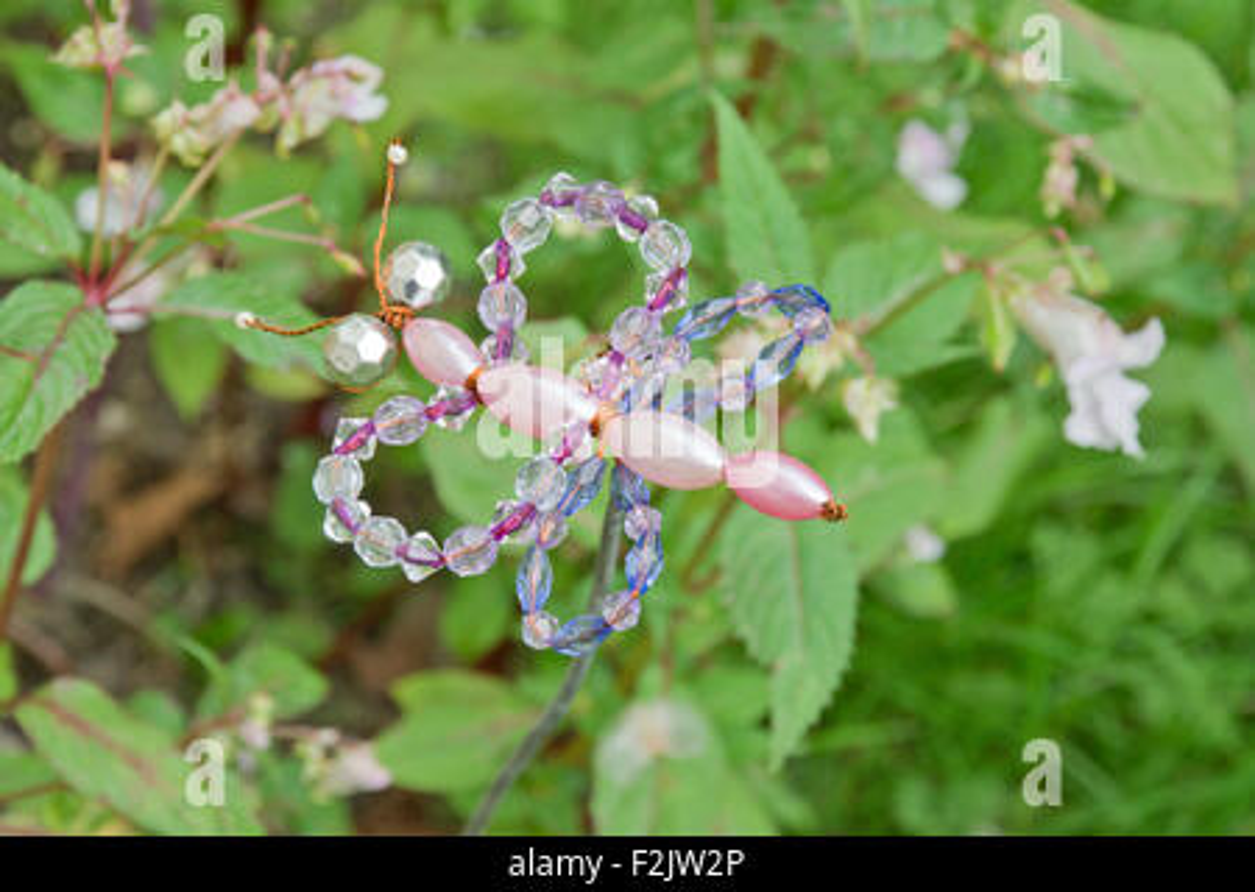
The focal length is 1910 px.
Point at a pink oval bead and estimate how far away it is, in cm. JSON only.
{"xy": [665, 450], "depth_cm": 22.5}
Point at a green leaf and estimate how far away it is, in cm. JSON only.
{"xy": [790, 614], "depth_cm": 30.4}
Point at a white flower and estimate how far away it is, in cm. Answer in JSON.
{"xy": [1094, 366], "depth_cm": 30.4}
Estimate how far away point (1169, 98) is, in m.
0.345
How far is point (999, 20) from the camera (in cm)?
33.1
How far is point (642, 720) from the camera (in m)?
0.355
